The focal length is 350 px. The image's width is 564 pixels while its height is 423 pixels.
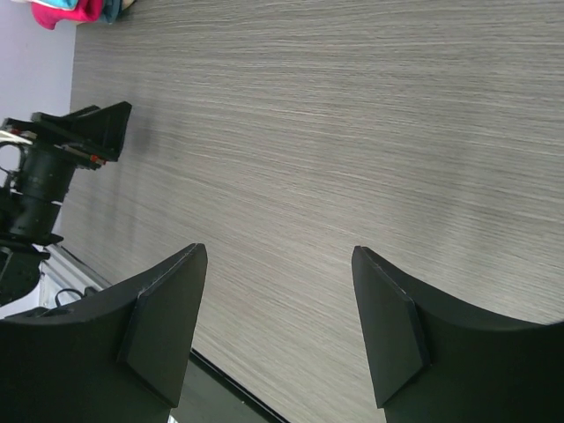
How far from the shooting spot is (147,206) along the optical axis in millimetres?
521

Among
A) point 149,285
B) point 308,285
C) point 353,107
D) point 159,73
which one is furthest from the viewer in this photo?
point 159,73

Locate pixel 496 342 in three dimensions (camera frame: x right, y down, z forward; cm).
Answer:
(3.1, 1.9, 4.9)

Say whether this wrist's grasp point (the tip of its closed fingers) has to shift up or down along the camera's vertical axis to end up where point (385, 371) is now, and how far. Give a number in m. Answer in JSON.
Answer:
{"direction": "down", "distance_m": 0.030}

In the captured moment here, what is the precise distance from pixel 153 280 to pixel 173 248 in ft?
1.341

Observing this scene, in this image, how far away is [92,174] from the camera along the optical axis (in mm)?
617

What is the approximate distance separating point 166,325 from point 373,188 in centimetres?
24.9

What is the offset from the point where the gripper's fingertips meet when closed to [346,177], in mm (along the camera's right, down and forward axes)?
(63, -50, 180)

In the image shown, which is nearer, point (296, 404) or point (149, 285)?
point (149, 285)

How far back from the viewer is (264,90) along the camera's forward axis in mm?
381

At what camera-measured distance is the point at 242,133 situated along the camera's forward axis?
403 mm

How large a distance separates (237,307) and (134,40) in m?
0.428

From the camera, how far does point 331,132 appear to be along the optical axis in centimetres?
33.6

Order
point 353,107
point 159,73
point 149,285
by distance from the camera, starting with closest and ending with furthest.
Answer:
point 149,285
point 353,107
point 159,73

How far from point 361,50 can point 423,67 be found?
0.060 metres

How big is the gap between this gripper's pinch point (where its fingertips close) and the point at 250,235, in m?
0.256

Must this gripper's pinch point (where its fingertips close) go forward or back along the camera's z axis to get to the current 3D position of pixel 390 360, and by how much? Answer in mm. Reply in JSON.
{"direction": "back", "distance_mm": 52}

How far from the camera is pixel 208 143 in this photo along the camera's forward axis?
437mm

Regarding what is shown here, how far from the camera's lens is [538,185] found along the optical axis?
243 millimetres

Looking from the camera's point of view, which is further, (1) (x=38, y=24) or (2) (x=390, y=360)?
(1) (x=38, y=24)

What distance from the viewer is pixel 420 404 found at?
7.8 cm

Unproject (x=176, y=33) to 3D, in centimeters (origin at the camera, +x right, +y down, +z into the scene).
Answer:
(-14.5, -24.2, 46.5)

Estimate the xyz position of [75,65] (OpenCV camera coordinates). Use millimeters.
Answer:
(-389, -272, 638)

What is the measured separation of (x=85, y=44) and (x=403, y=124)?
0.602 metres

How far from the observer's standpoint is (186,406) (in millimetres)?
485

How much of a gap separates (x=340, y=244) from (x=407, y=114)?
133 mm

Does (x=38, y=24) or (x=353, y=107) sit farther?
(x=38, y=24)
